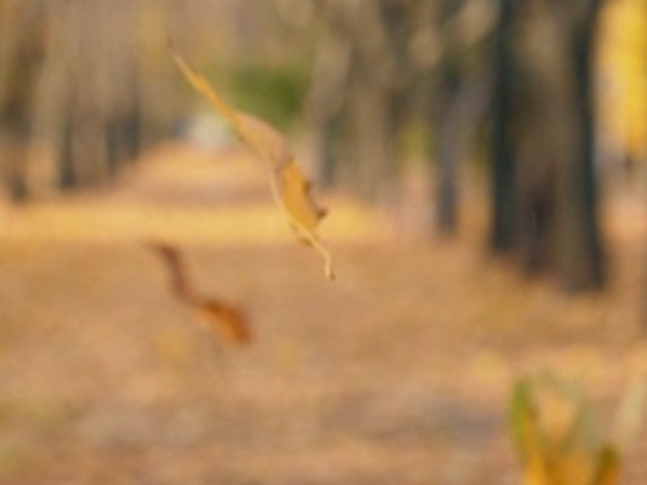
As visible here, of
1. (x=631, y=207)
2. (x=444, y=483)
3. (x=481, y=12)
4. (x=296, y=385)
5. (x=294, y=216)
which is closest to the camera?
(x=294, y=216)

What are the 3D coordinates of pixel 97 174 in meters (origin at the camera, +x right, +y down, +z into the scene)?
(-6.03, -1.82, 39.08)

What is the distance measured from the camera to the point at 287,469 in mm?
6873

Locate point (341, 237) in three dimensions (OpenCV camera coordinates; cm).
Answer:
(27, -7, 2371)

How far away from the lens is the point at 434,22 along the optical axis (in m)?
22.5

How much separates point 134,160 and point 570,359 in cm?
5026

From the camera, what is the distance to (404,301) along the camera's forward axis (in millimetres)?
14353

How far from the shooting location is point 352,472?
22.6 feet

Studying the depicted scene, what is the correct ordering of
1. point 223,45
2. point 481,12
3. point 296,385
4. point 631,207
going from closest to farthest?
point 296,385, point 481,12, point 631,207, point 223,45

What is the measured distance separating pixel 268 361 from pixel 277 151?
9057 millimetres

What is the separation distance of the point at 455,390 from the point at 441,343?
220cm

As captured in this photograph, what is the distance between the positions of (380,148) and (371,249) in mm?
4588

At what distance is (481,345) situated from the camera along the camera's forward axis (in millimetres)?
11181

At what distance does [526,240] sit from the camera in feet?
50.0

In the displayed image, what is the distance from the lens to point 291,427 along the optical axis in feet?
25.8

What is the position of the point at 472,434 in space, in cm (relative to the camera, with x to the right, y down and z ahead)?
(77, 100, 776)

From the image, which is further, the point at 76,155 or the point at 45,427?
the point at 76,155

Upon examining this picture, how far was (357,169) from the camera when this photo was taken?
114ft

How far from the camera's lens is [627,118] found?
4926 centimetres

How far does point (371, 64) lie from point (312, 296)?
10.4 metres

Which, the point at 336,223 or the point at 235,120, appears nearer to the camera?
the point at 235,120

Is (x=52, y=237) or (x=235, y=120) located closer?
(x=235, y=120)

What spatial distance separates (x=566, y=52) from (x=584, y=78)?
11.8 inches
